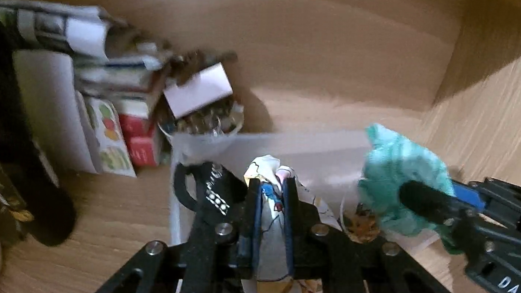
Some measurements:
The real-world width of the small white card at x=200, y=93 is close to 33 mm.
Between the green cloth at x=400, y=182 and the small white card at x=200, y=93, the more distant from the lens is the small white card.
The camera is separated from the white patterned cloth at x=274, y=244 by 84 mm.
